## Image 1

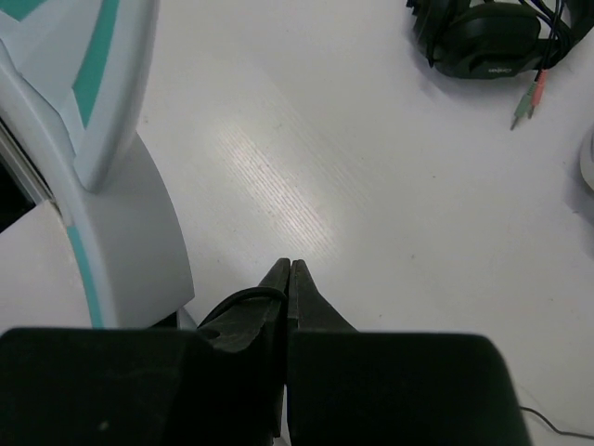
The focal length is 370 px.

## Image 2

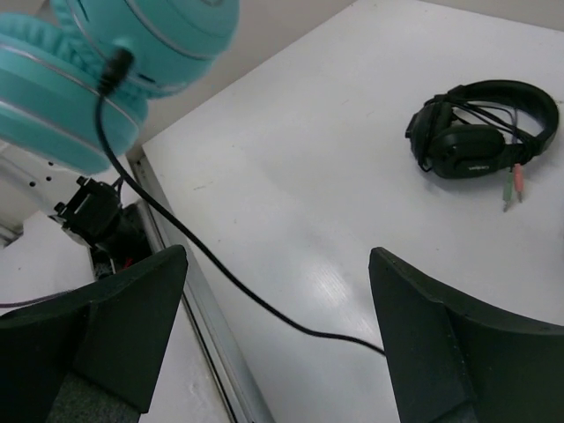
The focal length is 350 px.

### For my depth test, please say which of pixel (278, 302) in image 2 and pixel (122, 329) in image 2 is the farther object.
pixel (278, 302) in image 2

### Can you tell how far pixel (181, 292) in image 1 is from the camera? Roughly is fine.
10 cm

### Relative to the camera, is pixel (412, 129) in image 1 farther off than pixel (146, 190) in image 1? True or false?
true

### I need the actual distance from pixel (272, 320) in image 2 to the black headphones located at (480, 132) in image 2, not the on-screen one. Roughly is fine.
34 cm

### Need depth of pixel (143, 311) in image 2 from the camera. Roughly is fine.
11 cm

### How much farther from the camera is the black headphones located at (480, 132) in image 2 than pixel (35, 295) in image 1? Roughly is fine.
6 cm

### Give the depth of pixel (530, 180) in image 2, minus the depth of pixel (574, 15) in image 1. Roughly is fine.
7 cm

